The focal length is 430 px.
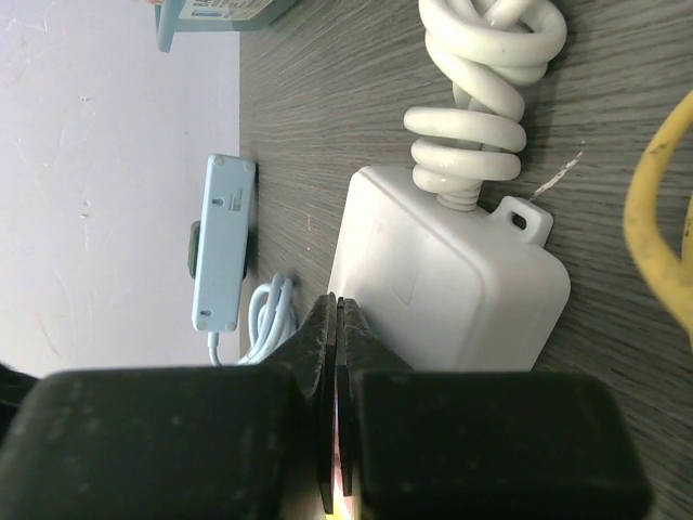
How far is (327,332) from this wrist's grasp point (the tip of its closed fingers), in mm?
42

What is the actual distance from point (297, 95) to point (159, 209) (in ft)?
1.026

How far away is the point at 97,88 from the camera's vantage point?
469mm

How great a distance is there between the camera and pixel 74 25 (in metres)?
0.446

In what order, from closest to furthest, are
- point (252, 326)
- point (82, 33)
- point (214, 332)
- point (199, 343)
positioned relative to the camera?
point (252, 326) < point (214, 332) < point (82, 33) < point (199, 343)

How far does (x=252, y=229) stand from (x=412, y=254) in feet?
1.106

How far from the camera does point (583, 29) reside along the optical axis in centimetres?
10.0

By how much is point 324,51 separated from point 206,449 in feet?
0.832

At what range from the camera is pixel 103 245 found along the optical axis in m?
0.512

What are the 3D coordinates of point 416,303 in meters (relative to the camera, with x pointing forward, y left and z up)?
(0.115, -0.018, -0.012)

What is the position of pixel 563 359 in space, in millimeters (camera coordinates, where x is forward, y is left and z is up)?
(110, -56, -26)

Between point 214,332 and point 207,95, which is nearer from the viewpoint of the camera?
point 214,332

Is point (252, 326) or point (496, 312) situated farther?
point (252, 326)

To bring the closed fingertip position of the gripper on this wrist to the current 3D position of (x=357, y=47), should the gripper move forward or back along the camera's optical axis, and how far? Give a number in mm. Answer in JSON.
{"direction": "forward", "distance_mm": 57}

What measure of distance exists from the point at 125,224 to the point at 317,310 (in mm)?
472

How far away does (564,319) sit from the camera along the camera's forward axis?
109 millimetres

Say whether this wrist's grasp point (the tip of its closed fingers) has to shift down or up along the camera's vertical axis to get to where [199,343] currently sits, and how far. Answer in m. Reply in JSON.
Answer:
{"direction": "down", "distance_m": 0.100}

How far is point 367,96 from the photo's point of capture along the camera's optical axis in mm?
200

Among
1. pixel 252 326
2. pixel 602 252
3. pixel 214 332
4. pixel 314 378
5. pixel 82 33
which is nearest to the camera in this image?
pixel 314 378

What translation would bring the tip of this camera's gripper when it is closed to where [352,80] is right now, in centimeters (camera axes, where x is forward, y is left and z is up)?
(6.4, -0.5, 10.8)

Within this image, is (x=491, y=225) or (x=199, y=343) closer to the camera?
(x=491, y=225)

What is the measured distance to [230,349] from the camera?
60.4 cm

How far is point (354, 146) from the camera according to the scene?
215 millimetres

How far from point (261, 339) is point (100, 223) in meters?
0.317

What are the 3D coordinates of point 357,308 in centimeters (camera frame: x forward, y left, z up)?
(13.2, -0.3, -1.5)

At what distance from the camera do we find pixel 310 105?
0.886ft

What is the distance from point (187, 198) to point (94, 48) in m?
0.187
